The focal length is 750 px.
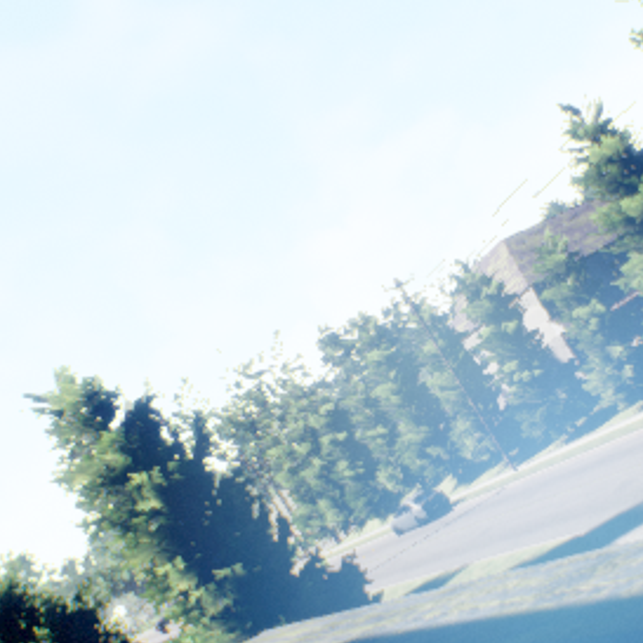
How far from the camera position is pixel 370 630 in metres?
6.53

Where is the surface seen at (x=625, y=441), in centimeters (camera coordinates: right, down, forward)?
(1149, 453, 2678)

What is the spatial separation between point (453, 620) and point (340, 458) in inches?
2071

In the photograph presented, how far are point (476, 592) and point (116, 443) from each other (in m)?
14.3

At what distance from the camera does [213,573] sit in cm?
1882

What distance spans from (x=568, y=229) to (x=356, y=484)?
2417 centimetres

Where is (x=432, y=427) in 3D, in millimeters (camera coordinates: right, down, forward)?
(6888, 6550, 45837)

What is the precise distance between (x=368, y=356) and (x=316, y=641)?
39.8 metres

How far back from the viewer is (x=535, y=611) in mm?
4011

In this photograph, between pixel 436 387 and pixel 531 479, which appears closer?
pixel 531 479

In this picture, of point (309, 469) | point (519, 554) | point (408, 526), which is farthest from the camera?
point (309, 469)

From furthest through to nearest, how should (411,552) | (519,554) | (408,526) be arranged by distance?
1. (408,526)
2. (411,552)
3. (519,554)

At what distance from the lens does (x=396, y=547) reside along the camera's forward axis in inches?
1520

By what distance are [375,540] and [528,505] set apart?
23.2 metres

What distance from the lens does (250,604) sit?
57.4ft

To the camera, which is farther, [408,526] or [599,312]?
[408,526]

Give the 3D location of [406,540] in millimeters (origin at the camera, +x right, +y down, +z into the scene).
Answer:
(4495, 11571, 38963)

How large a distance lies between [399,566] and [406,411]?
1571cm

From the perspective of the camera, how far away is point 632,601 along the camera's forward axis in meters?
3.20

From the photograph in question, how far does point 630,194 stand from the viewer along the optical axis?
2827cm

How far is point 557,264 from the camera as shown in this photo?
107 ft

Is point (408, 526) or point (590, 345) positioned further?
point (408, 526)

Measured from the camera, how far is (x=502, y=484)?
35.9 meters
